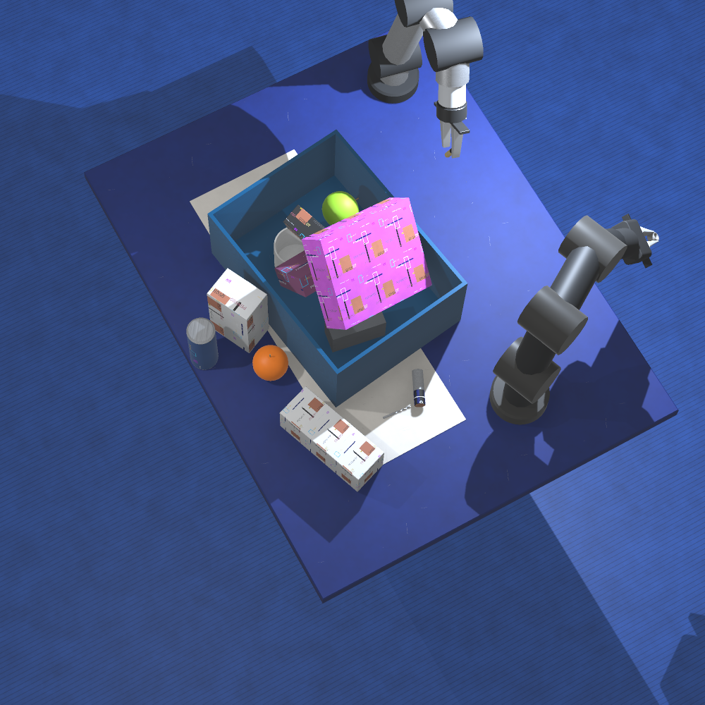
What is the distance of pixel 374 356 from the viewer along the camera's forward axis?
131.90 inches

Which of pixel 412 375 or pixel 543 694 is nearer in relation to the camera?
pixel 412 375

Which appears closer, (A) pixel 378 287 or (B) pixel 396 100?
(A) pixel 378 287

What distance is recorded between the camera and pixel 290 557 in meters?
4.290

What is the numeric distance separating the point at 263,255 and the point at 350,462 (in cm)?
47.9

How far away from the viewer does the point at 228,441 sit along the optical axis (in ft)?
14.420

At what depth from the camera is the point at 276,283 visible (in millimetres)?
3538

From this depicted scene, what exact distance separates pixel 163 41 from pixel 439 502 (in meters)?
1.916

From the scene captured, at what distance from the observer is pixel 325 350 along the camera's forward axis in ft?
11.442

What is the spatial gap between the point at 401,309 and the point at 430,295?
6.4cm

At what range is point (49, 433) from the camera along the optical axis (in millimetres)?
4393

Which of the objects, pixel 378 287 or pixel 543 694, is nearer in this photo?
pixel 378 287

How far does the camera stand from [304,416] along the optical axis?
3.365 meters

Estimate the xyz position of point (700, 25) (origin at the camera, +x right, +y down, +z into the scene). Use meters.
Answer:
(0.923, -0.867, 4.868)

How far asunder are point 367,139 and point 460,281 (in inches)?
17.79

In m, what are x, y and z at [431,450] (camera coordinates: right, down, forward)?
(0.147, 0.183, 3.420)

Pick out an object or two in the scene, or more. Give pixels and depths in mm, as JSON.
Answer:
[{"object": "battery", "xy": [418, 388], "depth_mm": 3444}, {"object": "can", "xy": [202, 343], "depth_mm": 3351}]

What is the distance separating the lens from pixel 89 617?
13.860 ft
